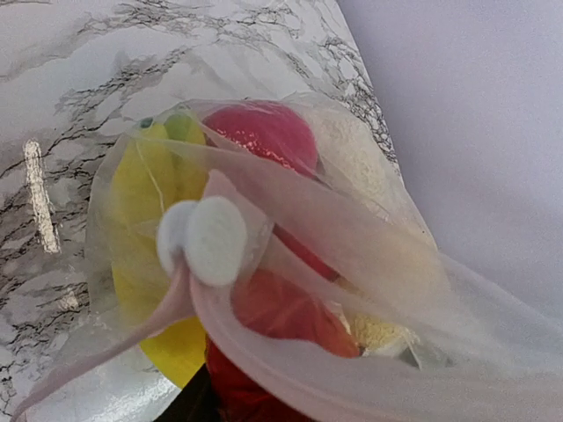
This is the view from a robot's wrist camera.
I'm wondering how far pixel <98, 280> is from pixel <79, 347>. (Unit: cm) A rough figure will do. That's roughly 4 cm.
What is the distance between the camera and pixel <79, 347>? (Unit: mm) The camera is 137 mm from pixel <79, 347>.
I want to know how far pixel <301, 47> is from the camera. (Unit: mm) Around 345 mm.
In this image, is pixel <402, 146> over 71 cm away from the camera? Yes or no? no
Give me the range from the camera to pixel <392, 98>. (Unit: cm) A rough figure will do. About 50 cm.
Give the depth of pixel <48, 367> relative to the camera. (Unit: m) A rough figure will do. 0.12 m, roughly.
